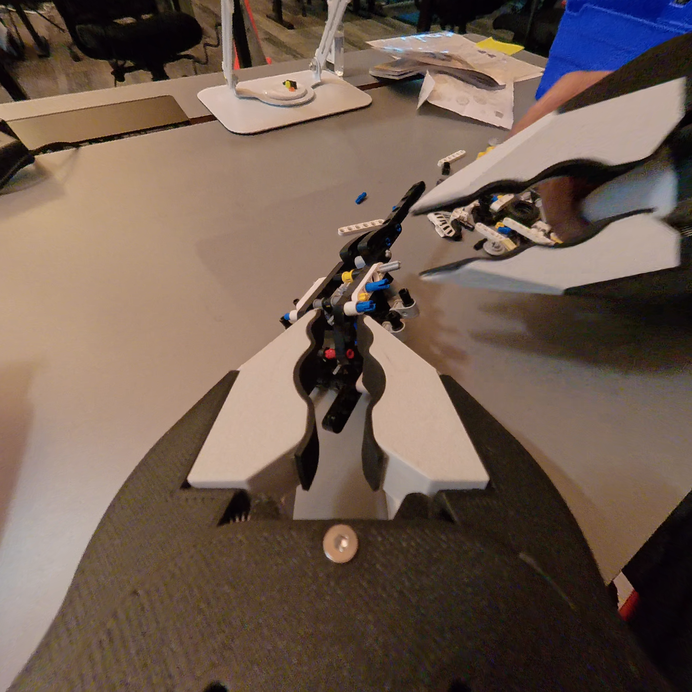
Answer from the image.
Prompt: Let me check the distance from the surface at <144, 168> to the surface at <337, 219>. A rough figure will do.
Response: Around 23 centimeters, point to point.

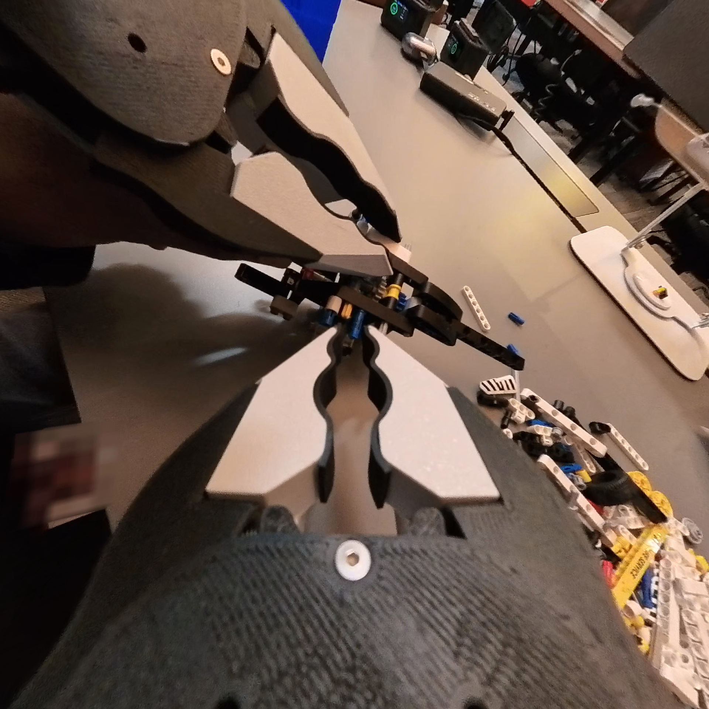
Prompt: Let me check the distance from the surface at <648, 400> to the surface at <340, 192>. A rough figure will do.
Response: Around 37 centimeters, point to point.

